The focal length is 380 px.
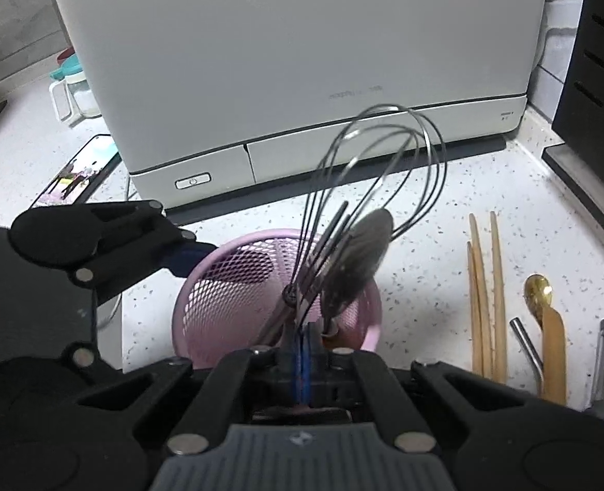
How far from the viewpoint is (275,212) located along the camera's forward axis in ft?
1.106

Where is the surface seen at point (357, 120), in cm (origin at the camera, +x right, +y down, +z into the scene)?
(4.5, -10.2, 30.4)

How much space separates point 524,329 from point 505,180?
0.164 meters

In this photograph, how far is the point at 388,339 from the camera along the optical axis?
0.826 feet

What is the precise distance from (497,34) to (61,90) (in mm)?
581

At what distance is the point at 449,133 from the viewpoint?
0.342m

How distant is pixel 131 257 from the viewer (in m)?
0.160

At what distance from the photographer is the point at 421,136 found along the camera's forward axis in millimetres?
336

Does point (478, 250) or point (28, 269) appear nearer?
point (28, 269)

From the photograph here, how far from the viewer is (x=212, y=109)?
0.259m

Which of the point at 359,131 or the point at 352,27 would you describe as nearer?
the point at 352,27

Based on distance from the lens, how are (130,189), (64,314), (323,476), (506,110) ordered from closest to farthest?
(323,476) → (64,314) → (506,110) → (130,189)

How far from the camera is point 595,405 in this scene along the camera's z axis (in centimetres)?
19.0

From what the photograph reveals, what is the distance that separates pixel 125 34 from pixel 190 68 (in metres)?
0.051

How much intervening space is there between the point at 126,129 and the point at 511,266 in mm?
311

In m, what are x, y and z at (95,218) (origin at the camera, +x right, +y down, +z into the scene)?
(-0.097, -0.013, 0.163)

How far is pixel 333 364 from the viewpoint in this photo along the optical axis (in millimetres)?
104

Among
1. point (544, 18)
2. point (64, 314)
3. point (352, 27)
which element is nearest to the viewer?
point (64, 314)

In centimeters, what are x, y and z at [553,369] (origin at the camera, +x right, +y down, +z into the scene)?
(17.1, 8.5, 21.3)

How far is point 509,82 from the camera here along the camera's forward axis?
0.309 metres

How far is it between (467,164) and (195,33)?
0.913 feet

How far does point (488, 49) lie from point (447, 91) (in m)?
0.056

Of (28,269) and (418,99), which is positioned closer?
(28,269)
